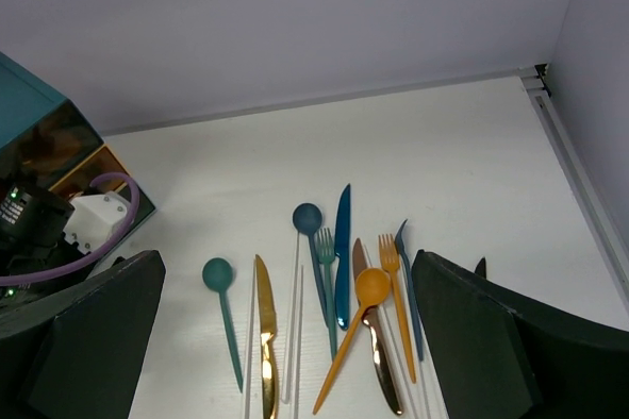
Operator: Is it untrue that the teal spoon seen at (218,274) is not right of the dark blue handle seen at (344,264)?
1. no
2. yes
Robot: 1.
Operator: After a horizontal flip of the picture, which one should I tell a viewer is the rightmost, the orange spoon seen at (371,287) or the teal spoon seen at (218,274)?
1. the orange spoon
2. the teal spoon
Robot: 2.
